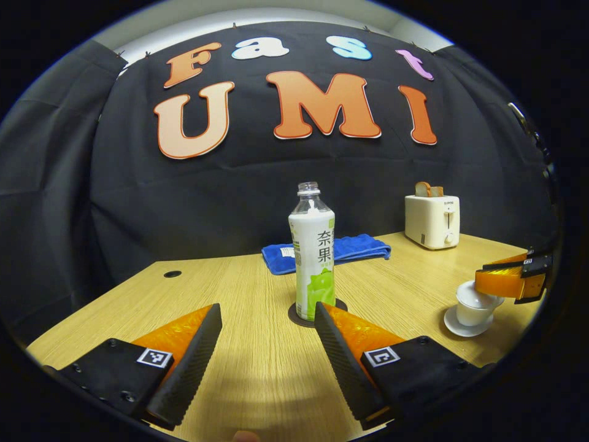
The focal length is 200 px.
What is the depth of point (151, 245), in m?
0.628
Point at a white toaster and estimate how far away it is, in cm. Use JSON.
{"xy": [431, 210], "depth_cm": 40.3}
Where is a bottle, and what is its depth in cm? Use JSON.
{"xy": [311, 218], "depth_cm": 22.7}
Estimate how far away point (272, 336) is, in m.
0.235
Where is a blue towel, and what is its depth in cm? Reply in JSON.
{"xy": [354, 247], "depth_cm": 50.4}
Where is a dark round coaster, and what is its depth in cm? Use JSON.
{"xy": [305, 323], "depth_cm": 25.4}
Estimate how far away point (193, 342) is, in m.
0.090
